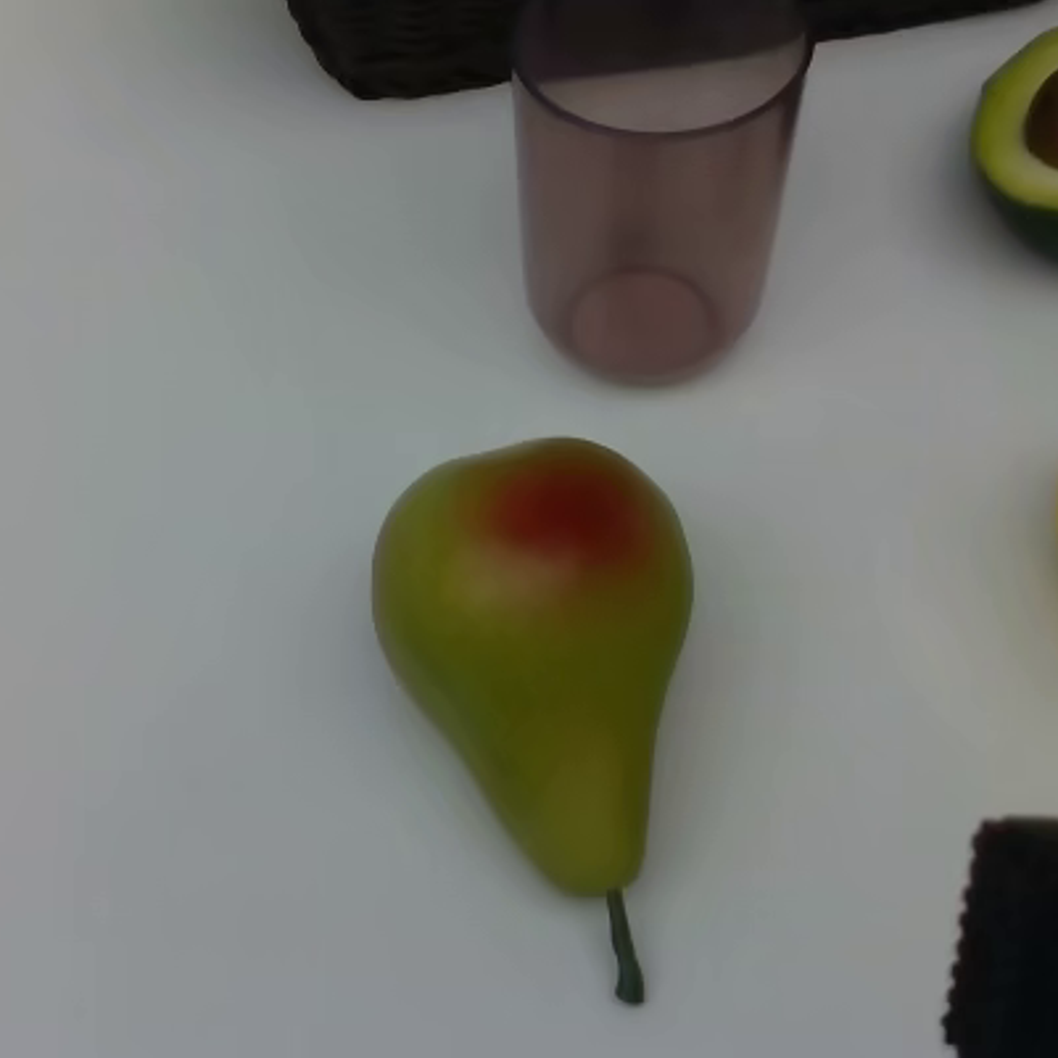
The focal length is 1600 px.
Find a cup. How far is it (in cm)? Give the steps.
Pixel: (663, 54)
Edge pixels: (517, 134), (781, 187)
Span in pixels = sqrt((781 - 517)^2 + (187 - 134)^2) = 269 px
Real span: about 6.4 cm
Distance = focal length * real span / span in pixels = 1600 * 6.4 / 269 = 38.1 cm
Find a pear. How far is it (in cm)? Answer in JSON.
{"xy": [534, 581], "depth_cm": 33.5}
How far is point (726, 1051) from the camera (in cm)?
33.4
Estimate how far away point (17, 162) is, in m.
0.496
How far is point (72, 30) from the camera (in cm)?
53.1
